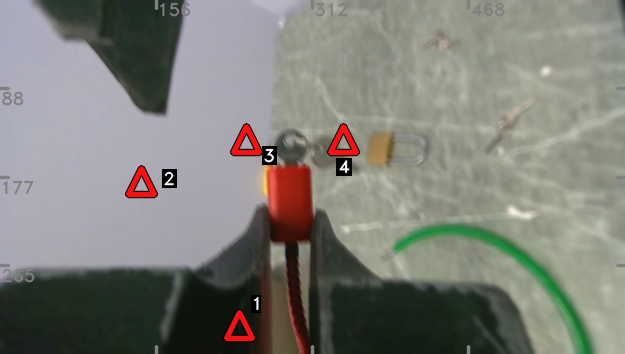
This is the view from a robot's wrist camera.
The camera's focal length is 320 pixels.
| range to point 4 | 65 cm |
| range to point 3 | 84 cm |
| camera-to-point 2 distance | 66 cm |
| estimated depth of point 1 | 5 cm |
